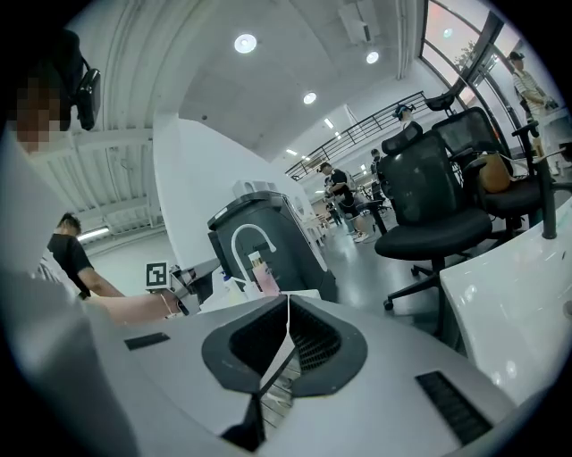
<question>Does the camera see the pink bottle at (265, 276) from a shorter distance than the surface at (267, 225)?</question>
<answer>yes</answer>
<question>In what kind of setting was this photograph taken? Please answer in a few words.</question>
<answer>A large indoor workspace</answer>
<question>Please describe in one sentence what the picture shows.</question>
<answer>The picture is a fisheye view over a gripper in a bright indoor space, with a pinkish bottle and a dark bin-like object ahead, office chairs to the right, and several people in the surroundings.</answer>
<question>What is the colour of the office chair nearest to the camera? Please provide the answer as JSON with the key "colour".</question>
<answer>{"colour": "black"}</answer>
